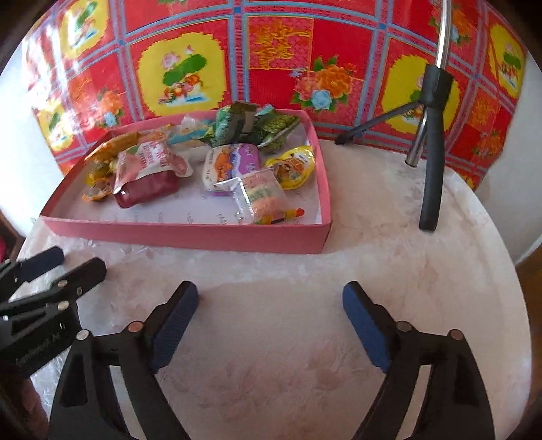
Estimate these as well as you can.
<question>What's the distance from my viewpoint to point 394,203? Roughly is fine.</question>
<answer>17 cm</answer>
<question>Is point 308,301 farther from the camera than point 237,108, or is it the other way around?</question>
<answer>Point 237,108</answer>
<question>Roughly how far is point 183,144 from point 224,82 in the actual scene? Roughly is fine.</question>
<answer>9 cm</answer>
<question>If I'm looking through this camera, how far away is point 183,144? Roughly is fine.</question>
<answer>18 cm</answer>
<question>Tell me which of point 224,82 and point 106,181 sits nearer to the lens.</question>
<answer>Point 106,181</answer>
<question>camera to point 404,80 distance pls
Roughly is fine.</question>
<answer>16 cm</answer>
